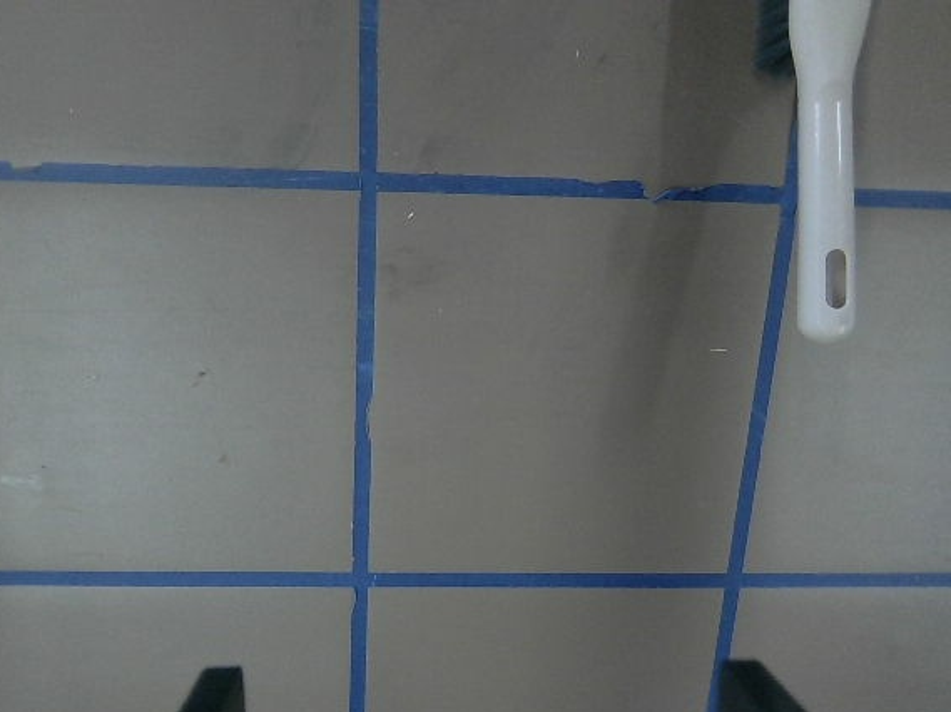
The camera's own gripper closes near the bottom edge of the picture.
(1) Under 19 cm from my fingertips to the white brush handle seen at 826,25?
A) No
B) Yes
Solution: A
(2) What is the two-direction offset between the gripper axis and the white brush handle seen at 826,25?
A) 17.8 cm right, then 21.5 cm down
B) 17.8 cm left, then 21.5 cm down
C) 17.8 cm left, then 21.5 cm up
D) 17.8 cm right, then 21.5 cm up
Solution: D
